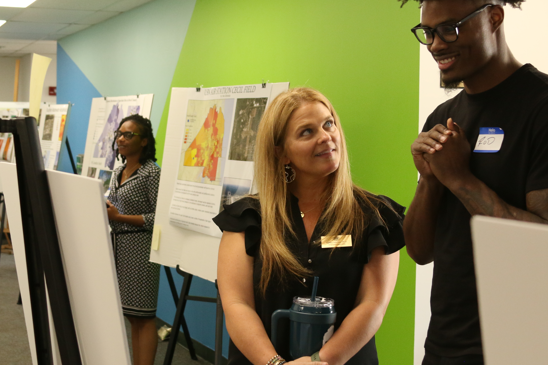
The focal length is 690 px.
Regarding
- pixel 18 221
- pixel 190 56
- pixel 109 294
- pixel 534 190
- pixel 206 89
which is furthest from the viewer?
pixel 190 56

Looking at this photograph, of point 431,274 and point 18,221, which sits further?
point 431,274

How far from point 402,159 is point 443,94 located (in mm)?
328

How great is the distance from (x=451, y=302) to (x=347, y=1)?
2.13 metres

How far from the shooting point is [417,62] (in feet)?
9.14

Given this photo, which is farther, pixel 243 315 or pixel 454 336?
pixel 243 315

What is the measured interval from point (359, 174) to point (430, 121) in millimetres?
1565

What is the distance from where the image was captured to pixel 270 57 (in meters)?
3.89

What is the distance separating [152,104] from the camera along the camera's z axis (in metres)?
5.34

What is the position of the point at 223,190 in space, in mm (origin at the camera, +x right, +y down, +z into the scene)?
(-233, 36, 3182)

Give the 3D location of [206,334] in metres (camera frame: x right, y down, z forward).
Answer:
(-0.45, 1.02, 4.64)

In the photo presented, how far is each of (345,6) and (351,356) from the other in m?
2.03

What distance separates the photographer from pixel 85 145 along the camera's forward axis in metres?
6.89

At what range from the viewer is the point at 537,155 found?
4.25 feet

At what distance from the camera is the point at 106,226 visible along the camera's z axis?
1.02 metres

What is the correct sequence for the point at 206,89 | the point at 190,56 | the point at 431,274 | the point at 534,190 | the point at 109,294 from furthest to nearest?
the point at 190,56 → the point at 206,89 → the point at 431,274 → the point at 534,190 → the point at 109,294

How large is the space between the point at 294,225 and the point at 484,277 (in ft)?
4.08

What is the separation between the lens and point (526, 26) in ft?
8.87

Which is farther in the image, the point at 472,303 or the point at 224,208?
the point at 224,208

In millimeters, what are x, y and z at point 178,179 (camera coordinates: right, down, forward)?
(-484, -17, 3507)

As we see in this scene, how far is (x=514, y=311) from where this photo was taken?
514 millimetres

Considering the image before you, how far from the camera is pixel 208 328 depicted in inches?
182

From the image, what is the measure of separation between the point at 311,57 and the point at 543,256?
10.3 feet
